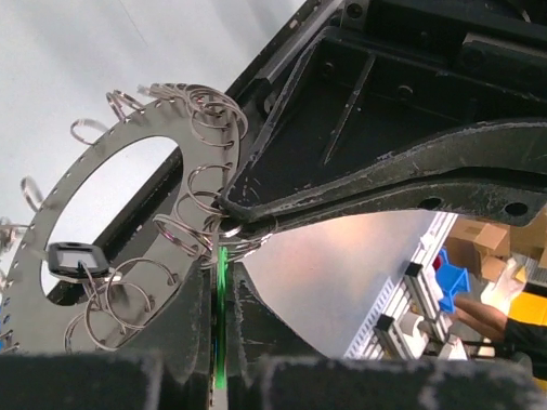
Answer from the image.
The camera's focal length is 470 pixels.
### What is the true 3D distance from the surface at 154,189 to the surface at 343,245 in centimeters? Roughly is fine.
36 centimeters

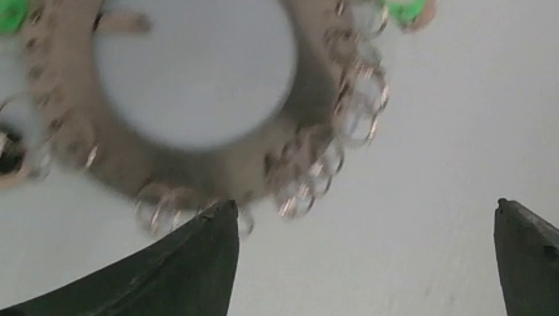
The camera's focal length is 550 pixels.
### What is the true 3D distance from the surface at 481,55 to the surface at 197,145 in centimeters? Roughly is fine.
14 centimeters

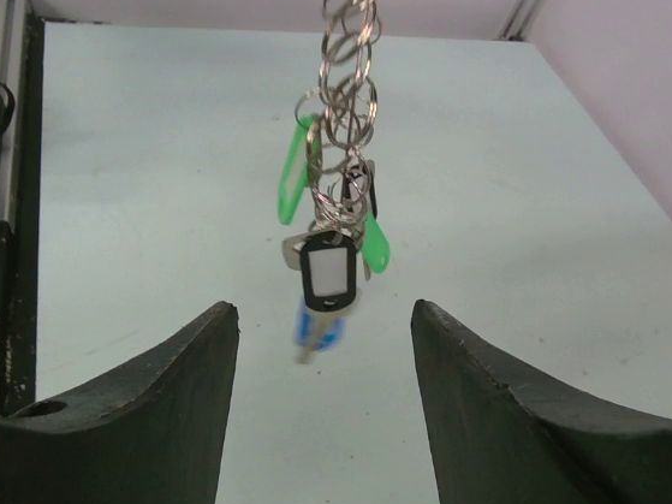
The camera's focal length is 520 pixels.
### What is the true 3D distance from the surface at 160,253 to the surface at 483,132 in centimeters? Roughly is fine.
43 centimeters

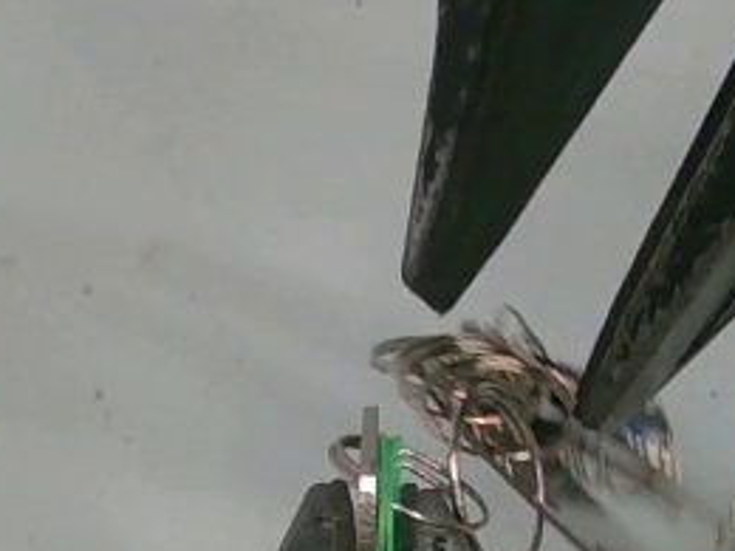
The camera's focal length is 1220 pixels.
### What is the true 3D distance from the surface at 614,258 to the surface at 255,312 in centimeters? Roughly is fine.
15 centimeters

